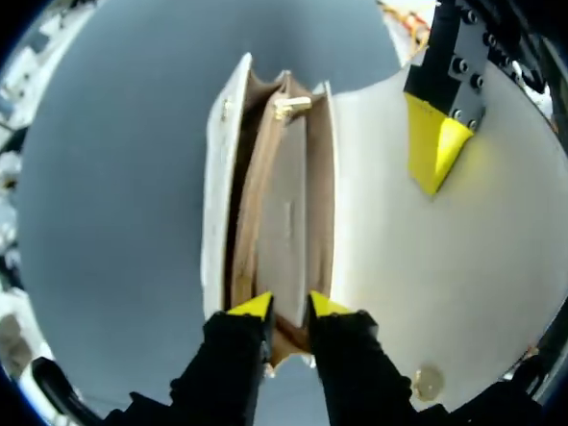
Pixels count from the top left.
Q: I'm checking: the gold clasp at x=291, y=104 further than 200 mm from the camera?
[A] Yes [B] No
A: B
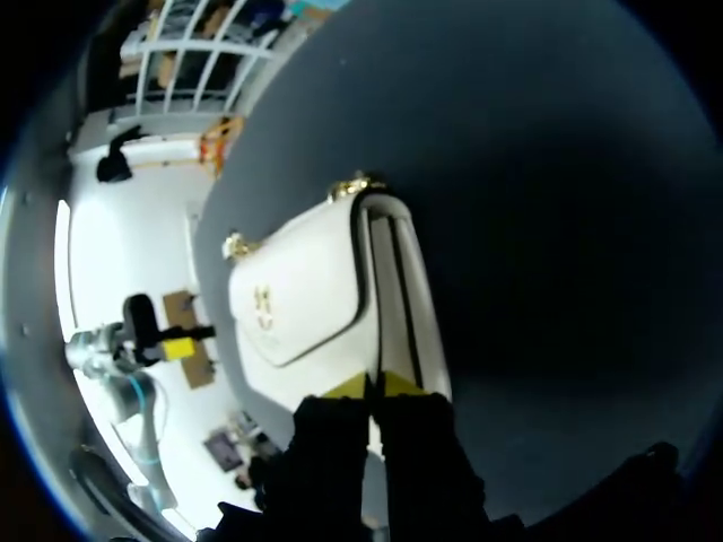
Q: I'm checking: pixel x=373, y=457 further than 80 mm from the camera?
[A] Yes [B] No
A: A
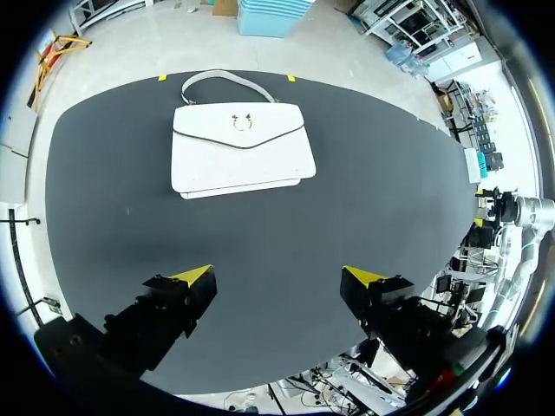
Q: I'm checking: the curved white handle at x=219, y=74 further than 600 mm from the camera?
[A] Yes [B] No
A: B
